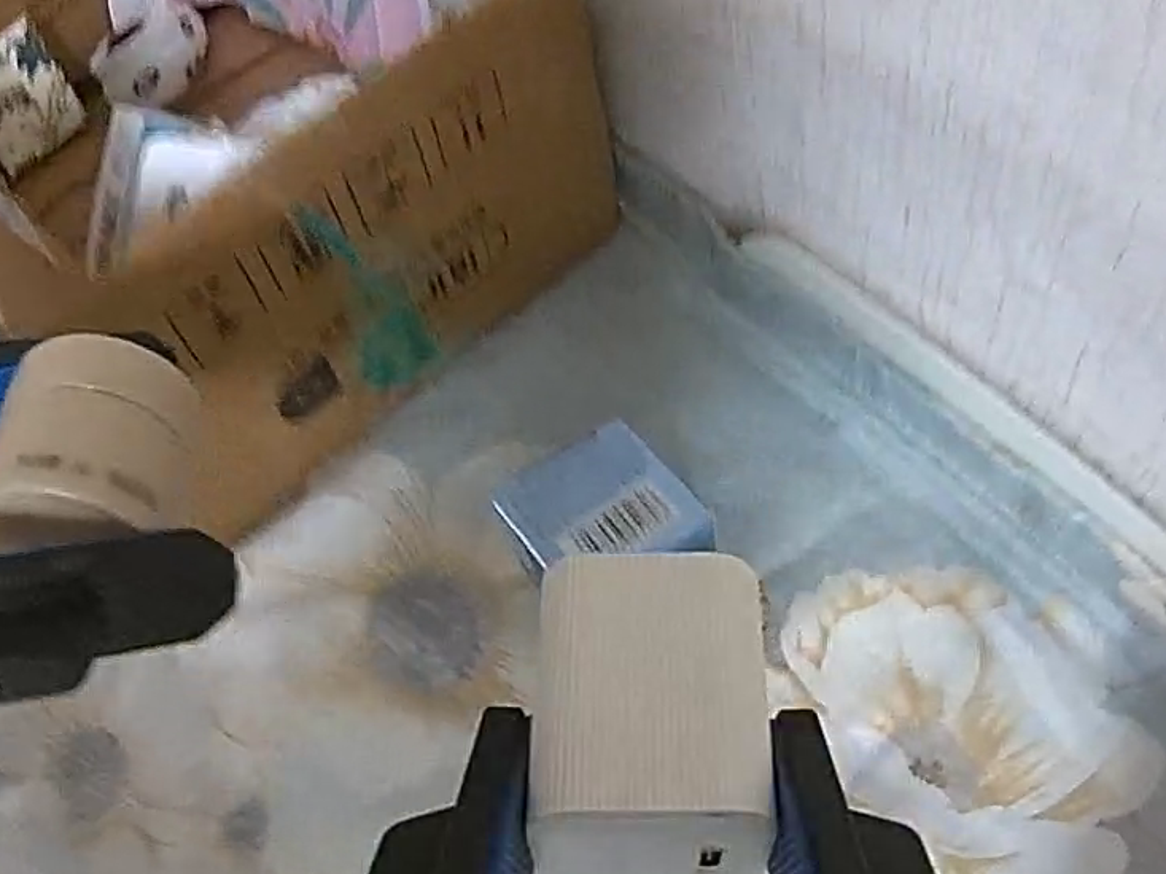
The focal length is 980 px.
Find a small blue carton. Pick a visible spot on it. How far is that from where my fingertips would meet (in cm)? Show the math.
Where the fingertips would meet: pixel (646, 748), depth ~ 12.9 cm
Small blue carton: pixel (603, 508), depth ~ 20.6 cm
Forward = object depth - fingertip depth = 20.6 - 12.9 = 7.7 cm
Right of the fingertips ~ -0.8 cm
Down from the fingertips ~ -3.0 cm
Distance = sqrt(forward**2 + right**2 + down**2) = sqrt(7.7**2 + (-0.8)**2 + (-3.0)**2) = 8.3 cm
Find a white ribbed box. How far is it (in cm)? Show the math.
Position in the image: (651, 707)
Edges: (533, 729), (769, 729)
Apparent span = 769 - 533 = 236 px
Physical span ~ 2.5 cm
Distance = focal length * physical span / apparent span = 980 * 2.5 / 236 = 10.4 cm
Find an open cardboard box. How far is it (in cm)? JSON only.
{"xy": [261, 174], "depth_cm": 18.5}
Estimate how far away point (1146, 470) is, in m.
0.180
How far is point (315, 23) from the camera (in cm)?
34.2
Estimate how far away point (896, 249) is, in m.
0.209
